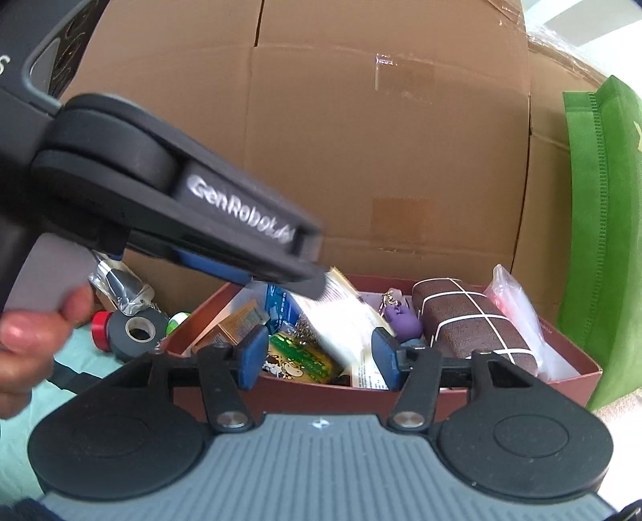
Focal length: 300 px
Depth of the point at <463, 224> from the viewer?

Approximately 28.4 cm.

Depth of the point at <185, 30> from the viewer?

Approximately 22.8 cm.

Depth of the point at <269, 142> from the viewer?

Approximately 26.7 cm.

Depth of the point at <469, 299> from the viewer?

Approximately 19.3 cm.

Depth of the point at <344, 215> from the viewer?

Approximately 28.6 cm.

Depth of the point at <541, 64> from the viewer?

Approximately 22.2 cm.

